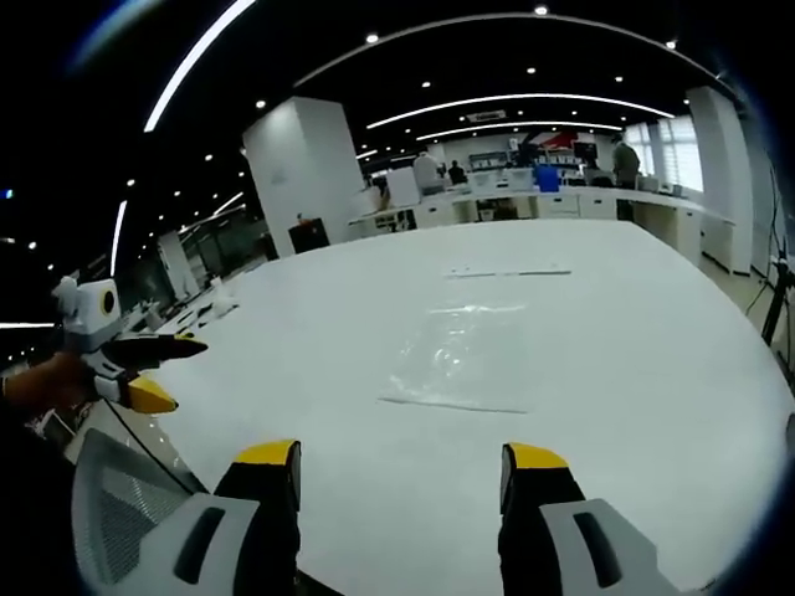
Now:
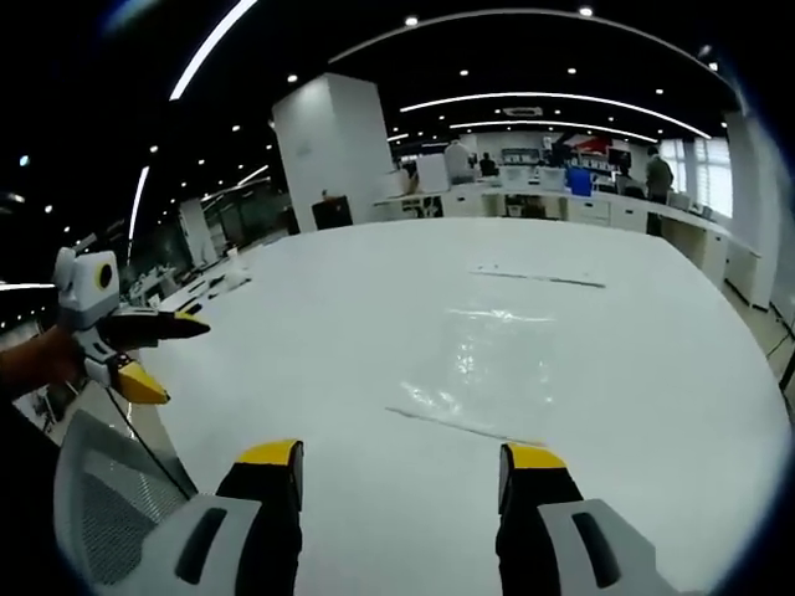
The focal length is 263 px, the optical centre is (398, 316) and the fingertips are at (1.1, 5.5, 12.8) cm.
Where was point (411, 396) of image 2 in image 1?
[399, 387]
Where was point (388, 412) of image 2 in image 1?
[379, 403]
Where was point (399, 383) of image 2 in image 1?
[386, 377]
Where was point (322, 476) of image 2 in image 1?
[321, 478]
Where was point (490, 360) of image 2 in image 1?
[468, 351]
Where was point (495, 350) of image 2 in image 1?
[472, 342]
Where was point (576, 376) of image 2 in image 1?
[550, 355]
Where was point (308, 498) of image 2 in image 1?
[306, 498]
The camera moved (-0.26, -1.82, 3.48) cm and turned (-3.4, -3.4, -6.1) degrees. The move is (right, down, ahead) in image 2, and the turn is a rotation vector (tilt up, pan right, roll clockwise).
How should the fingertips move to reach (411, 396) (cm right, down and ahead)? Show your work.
In image 1: (399, 387)
Lens distortion: small
Corrected for the turn = (399, 387) rotated by (3.4, 3.4, 6.1) degrees = (408, 371)
Shift in y = 371 − 396 = -25 px
Pixels from centre = 371 − 316 = 55 px
Depth = (focal length × move down − pixels from centre × move ahead) ÷ shift = (263 × (-1.82) − 55 × 3.48) ÷ (-25) = (-478.66 − 191.4) ÷ (-25) = -670.06 ÷ (-25) = 26.8 cm
Right of the camera ≈ 1.4 cm
Down from the camera ≈ 8.5 cm
From the fingertips = (right, down, depth) − fingertips = (1.4, 8.5, 26.8) − (1.1, 5.5, 12.8) = (0.3, 3.0, 14.0) cm
Between the fingers? no
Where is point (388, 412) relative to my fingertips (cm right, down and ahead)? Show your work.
In image 1: (379, 403)
Lens distortion: small
Corrected for the turn = (379, 403) rotated by (3.4, 3.4, 6.1) degrees = (387, 384)
Shift in y = 384 − 412 = -28 px
Pixels from centre = 384 − 316 = 68 px
Depth = (focal length × move down − pixels from centre × move ahead) ÷ shift = (263 × (-1.82) − 68 × 3.48) ÷ (-28) = (-478.66 − 236.64) ÷ (-28) = -715.3 ÷ (-28) = 25.5 cm
Right of the camera ≈ -1.1 cm
Down from the camera ≈ 9.9 cm
From the fingertips = (right, down, depth) − fingertips = (-1.1, 9.9, 25.5) − (1.1, 5.5, 12.8) = (-2.2, 4.4, 12.7) cm
Between the fingers? no
